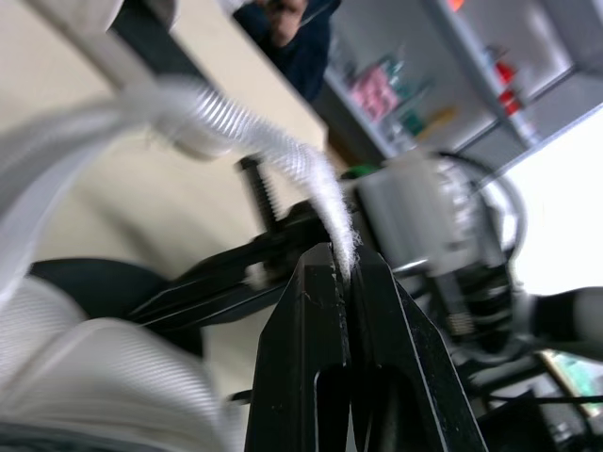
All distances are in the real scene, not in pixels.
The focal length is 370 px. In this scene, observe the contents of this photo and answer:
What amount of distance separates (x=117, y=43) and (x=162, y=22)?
0.278 feet

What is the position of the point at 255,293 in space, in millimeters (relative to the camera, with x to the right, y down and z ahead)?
(-21, 30, 167)

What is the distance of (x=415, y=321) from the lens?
2.61 inches

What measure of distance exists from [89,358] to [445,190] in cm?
13.1

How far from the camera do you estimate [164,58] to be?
29.2 centimetres

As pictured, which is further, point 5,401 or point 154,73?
point 154,73

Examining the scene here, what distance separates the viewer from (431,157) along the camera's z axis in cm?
13.5

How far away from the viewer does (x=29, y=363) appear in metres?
0.107

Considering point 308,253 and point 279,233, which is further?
point 279,233

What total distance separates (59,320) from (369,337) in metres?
0.109

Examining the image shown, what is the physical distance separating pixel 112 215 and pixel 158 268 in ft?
0.129

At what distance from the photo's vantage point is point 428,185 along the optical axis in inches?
5.19

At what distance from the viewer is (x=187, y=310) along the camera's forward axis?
0.153m

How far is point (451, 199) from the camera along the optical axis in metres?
0.133

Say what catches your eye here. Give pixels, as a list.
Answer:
- white strap (282, 141)

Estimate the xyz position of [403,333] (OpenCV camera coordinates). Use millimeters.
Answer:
(17, 18, 62)

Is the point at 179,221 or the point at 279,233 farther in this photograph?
the point at 179,221

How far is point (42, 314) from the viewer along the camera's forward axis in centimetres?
11.6
